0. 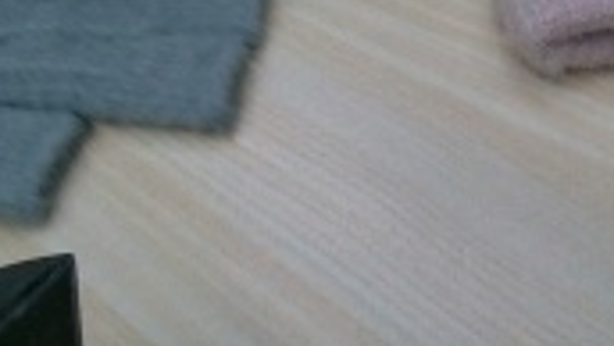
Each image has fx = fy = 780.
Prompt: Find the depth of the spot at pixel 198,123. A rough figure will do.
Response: About 18 cm

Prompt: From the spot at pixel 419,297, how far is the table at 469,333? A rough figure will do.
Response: About 1 cm

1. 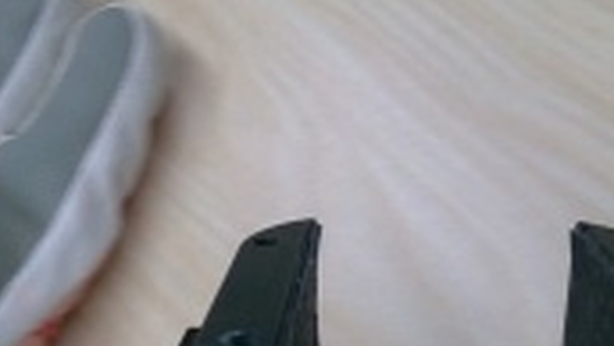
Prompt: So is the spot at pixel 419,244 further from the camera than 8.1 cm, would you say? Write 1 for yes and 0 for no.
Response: 1

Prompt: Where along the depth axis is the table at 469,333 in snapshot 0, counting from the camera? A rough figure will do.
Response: About 14 cm

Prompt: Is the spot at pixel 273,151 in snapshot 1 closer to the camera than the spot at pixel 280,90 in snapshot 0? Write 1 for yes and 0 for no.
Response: 0

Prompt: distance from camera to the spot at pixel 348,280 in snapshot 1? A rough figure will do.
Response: About 19 cm

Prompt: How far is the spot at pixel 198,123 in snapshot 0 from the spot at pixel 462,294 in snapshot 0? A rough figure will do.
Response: About 7 cm

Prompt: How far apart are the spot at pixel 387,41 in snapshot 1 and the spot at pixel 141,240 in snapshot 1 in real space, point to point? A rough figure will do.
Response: About 9 cm

